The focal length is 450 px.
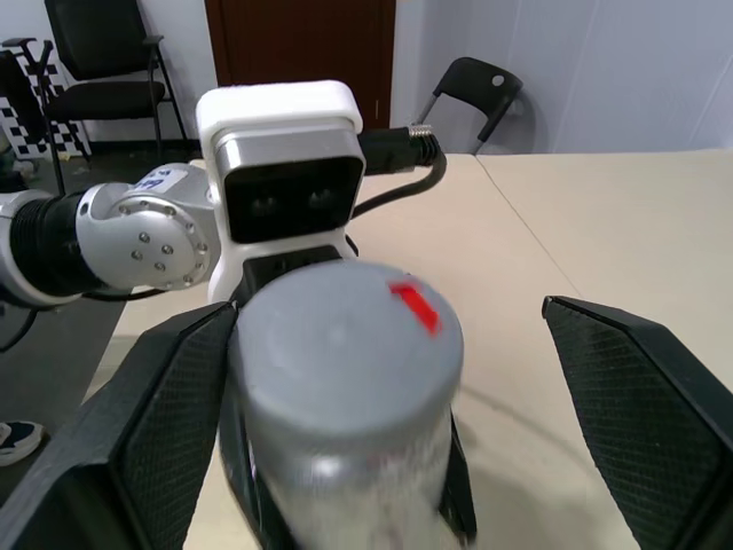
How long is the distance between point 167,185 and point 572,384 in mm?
204

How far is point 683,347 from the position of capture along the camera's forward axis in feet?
0.231

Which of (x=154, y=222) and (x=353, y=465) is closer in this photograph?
(x=353, y=465)

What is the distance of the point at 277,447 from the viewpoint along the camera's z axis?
0.269 feet

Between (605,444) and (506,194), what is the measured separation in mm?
536

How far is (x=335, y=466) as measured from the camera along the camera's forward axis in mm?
80

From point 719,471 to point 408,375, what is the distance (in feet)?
0.151

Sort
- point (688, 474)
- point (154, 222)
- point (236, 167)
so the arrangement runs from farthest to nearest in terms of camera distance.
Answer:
point (154, 222)
point (236, 167)
point (688, 474)

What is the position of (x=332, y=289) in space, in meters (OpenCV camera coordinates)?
(-0.006, 0.004, 0.099)

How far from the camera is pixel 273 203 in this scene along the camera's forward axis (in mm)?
135

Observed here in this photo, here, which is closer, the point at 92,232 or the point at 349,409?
the point at 349,409

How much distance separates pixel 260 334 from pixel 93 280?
0.640 feet

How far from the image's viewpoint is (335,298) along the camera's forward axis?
0.096 metres

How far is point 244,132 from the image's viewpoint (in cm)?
12.2

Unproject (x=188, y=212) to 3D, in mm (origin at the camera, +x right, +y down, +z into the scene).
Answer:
(-83, -28, 220)

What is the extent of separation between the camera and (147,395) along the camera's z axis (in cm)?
6.2

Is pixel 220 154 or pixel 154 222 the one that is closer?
pixel 220 154

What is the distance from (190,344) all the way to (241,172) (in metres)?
0.060

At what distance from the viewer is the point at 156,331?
0.249 ft

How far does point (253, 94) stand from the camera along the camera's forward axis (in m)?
0.126

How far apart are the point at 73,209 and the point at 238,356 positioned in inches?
7.52

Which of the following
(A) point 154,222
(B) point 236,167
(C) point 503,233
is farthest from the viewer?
(C) point 503,233

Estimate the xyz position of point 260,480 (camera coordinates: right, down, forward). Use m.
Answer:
(-0.022, 0.048, 0.102)
